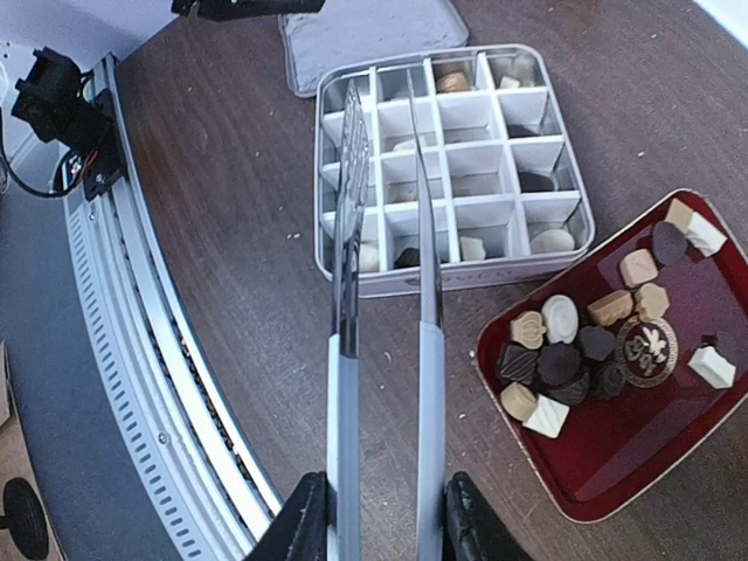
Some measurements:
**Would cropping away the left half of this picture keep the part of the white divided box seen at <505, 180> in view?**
yes

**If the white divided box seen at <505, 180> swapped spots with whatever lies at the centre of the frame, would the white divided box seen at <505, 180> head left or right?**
left

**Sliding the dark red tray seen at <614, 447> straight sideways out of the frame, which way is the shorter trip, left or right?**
right

